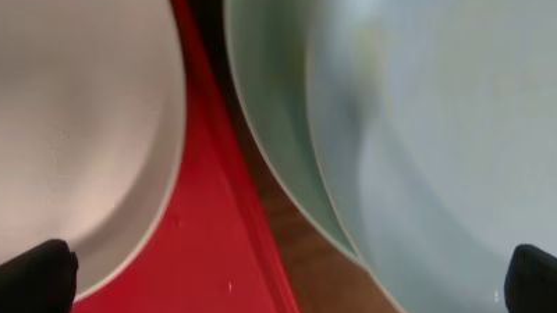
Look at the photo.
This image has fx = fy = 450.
forward end effector travel left to the white plate at (16, 67):
8.4 centimeters
pre-approach gripper alignment for the white plate at (16, 67):
left by 10.1 centimeters, then up by 1.3 centimeters
forward end effector travel left to the red tray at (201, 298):
5.6 centimeters
the red tray side-to-side offset from the jaws:
left by 3.4 centimeters
